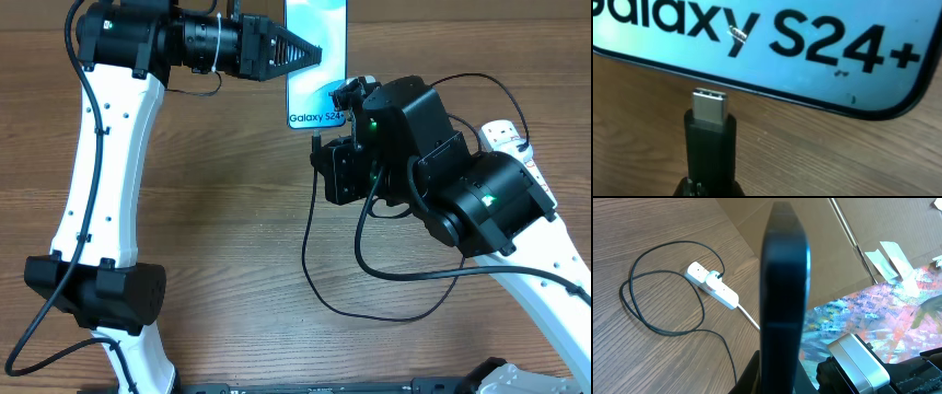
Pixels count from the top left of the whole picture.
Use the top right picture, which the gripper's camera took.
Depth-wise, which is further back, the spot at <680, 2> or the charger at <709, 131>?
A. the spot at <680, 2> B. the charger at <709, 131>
B. the charger at <709, 131>
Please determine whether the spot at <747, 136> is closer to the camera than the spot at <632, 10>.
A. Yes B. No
B. No
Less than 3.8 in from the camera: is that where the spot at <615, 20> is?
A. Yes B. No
A. Yes
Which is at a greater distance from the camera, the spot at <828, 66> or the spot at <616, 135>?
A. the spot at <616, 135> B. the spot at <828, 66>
A. the spot at <616, 135>
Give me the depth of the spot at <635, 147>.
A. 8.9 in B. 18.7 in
B. 18.7 in
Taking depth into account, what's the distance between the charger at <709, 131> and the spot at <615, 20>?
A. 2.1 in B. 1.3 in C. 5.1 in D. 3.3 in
B. 1.3 in
